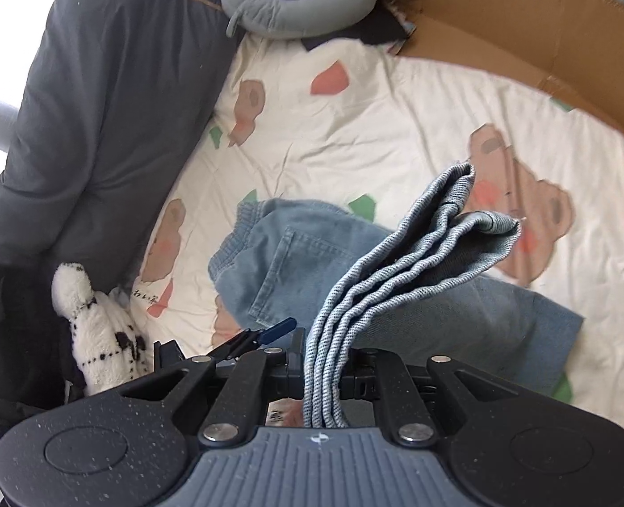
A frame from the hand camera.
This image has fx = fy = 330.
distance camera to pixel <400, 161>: 51 centimeters
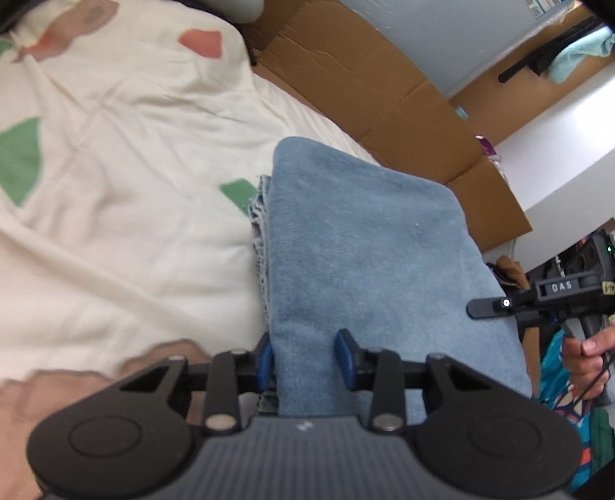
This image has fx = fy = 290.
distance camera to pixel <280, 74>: 52 centimeters
